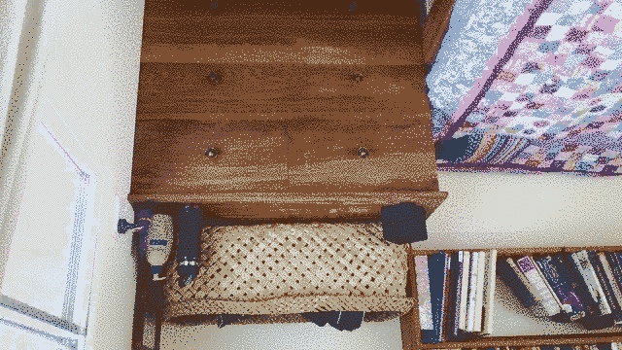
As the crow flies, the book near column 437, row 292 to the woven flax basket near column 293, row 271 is 0.43 m.
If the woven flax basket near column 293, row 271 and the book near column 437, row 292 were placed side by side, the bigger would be the woven flax basket.
